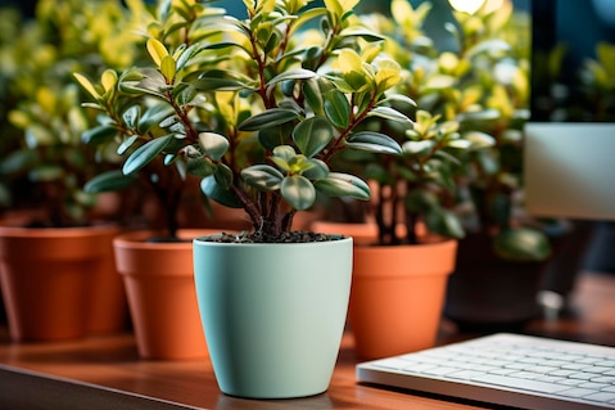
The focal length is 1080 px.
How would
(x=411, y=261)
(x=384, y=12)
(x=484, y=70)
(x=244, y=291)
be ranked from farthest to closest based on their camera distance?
(x=384, y=12), (x=484, y=70), (x=411, y=261), (x=244, y=291)

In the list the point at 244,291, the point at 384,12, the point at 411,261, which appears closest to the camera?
the point at 244,291

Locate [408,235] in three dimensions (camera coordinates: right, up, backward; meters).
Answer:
(0.11, -0.03, -1.13)

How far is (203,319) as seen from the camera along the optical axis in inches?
35.2

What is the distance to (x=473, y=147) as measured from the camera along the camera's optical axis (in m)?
1.11

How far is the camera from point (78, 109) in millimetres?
1228

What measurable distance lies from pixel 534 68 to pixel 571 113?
6cm

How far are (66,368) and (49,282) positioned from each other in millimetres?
171

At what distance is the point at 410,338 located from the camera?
1058mm

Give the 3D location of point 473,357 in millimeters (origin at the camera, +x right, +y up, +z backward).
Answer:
(146, -135, -949)

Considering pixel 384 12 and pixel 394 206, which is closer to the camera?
pixel 394 206

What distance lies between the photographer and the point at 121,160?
1230mm

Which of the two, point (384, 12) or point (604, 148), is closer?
point (604, 148)

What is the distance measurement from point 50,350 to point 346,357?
31 centimetres

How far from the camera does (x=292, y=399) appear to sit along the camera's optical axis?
2.86 ft

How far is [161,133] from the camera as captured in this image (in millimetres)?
1017

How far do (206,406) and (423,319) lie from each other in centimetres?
29

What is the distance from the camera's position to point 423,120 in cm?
102

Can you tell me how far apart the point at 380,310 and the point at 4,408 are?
37 centimetres

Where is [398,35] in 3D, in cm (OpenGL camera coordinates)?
(10, 18, -117)

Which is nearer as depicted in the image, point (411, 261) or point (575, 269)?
point (411, 261)

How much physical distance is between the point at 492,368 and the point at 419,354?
83 millimetres

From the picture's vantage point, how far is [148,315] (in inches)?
42.0
